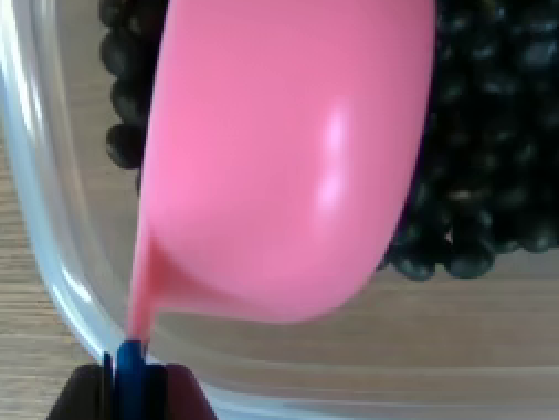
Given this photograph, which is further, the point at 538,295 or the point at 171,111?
the point at 538,295

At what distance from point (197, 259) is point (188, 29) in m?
0.029

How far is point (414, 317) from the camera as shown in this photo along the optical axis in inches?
8.09

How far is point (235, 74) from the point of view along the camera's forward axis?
87 millimetres

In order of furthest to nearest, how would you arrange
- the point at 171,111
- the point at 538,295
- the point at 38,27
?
the point at 538,295 > the point at 38,27 > the point at 171,111

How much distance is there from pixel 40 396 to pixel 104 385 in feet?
0.498

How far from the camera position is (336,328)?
20.7 cm

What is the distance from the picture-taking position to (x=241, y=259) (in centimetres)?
9.2

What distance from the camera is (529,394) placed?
21.1 centimetres

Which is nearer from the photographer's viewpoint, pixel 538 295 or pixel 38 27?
pixel 38 27

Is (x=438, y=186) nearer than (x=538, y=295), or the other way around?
(x=438, y=186)

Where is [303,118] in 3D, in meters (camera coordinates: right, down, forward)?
(0.003, -0.011, 0.090)

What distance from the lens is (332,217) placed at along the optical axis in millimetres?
94

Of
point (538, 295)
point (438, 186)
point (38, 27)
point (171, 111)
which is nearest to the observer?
point (171, 111)

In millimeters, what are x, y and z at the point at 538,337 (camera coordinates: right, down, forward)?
(65, 32, 206)

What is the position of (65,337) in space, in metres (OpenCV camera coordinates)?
(-0.065, 0.039, 0.214)

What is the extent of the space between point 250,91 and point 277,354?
0.443 ft

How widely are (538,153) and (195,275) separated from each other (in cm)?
9.6

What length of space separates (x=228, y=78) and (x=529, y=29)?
9.1 cm

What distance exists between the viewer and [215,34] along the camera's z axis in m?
0.087

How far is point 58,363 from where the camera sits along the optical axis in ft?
0.712

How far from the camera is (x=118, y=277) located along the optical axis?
0.130 meters

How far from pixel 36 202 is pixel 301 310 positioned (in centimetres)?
5.1
